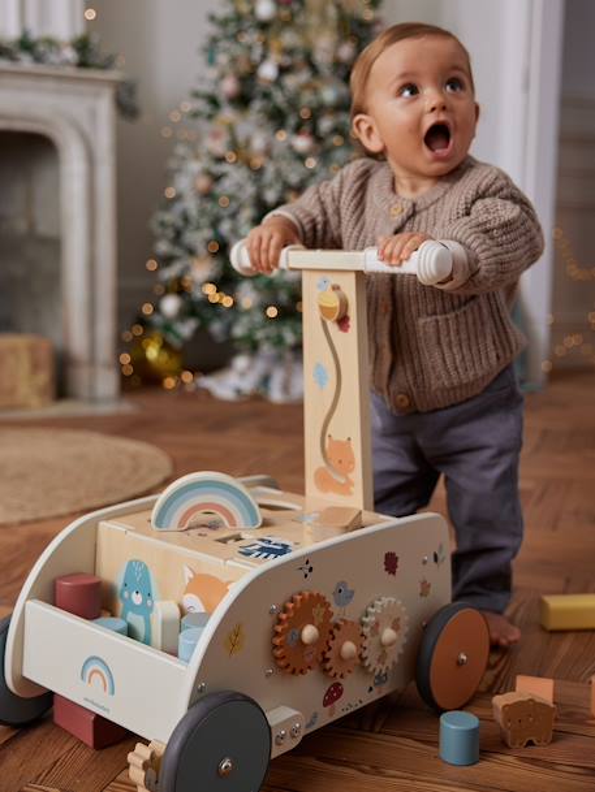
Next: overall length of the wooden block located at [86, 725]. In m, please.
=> roughly 0.07 m
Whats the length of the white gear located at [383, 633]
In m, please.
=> roughly 0.08 m
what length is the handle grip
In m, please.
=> roughly 0.22 m
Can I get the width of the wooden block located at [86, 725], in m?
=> roughly 0.03 m
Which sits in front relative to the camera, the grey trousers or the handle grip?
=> the handle grip
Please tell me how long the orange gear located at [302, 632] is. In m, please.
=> roughly 0.08 m
